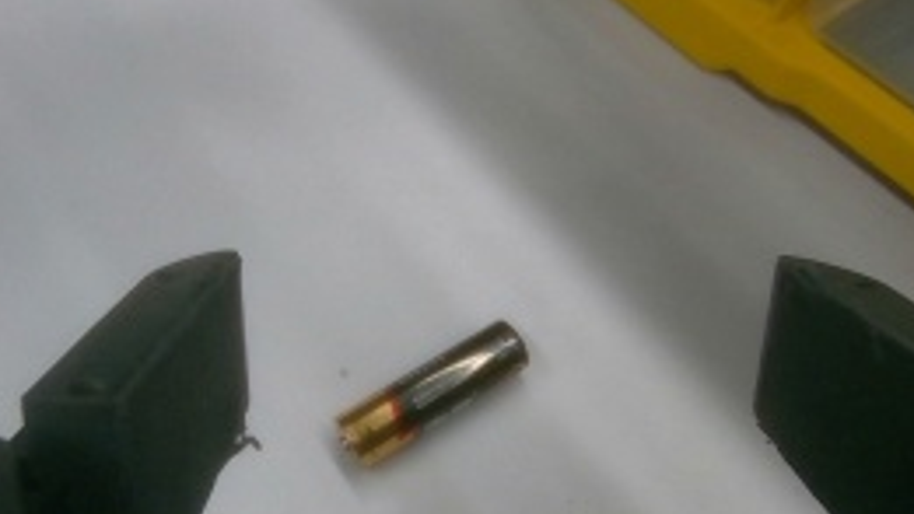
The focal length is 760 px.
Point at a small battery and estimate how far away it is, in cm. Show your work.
Pixel: (386, 421)
Endpoints: (344, 447), (521, 341)
Size in pixels = sqrt((521 - 344)**2 + (447 - 341)**2) = 206 px
Real size ~ 5.0 cm
Depth = focal length * real size / size in pixels = 760 * 5.0 / 206 = 18.4 cm
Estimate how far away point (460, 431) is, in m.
0.186
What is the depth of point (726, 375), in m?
0.195
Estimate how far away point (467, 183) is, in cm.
22.7
